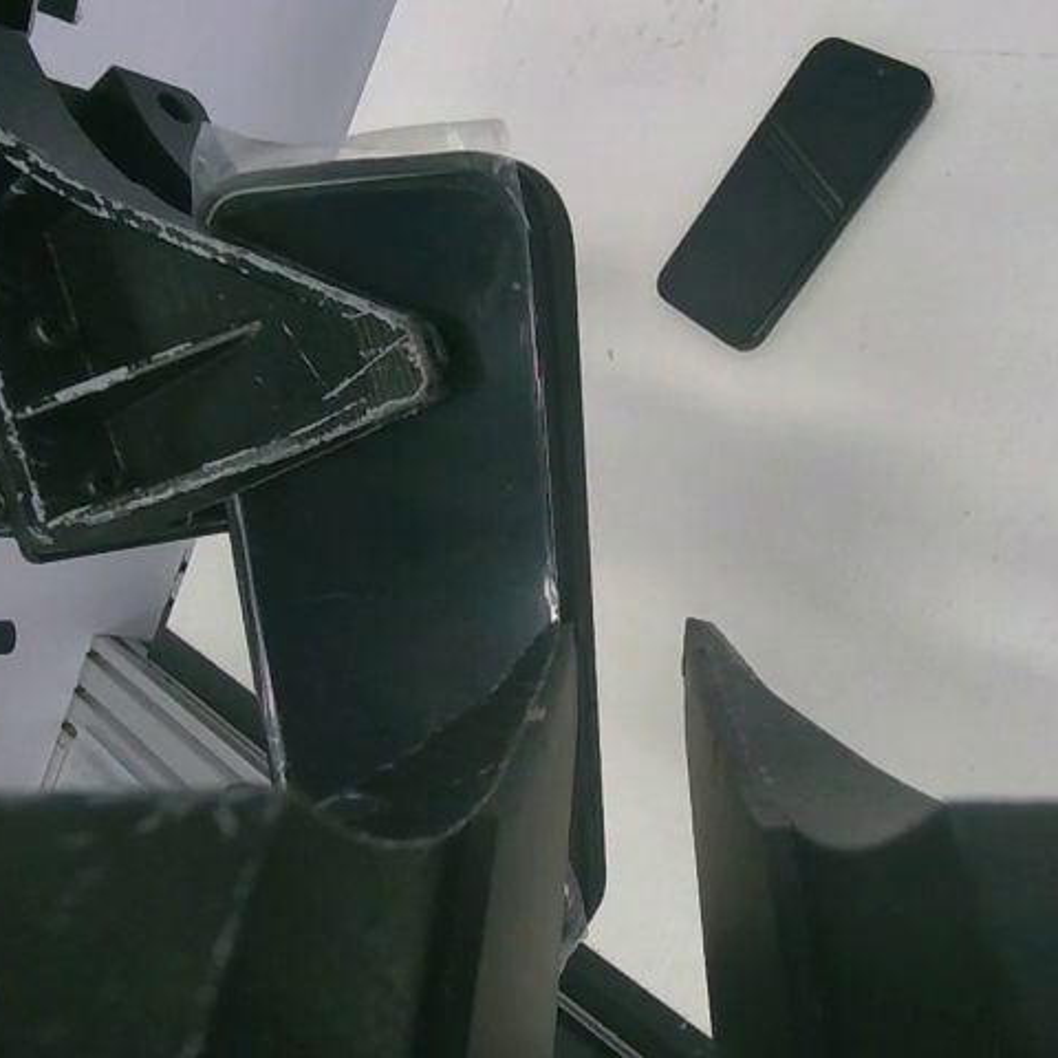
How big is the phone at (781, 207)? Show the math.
Real span ≈ 14.2 cm
Endpoints: (702, 324), (884, 57)
Span in pixels = sqrt((884 - 702)^2 + (324 - 57)^2) = 323 px
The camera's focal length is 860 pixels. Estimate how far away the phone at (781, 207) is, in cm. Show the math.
Depth = focal length * real span / span in pixels = 860 * 14.2 / 323 = 37.8 cm
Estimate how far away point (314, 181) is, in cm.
13.0
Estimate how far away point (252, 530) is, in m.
0.150
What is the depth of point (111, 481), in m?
0.148
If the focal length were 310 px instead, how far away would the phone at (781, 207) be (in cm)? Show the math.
Depth = focal length * real span / span in pixels = 310 * 14.2 / 323 = 13.6 cm
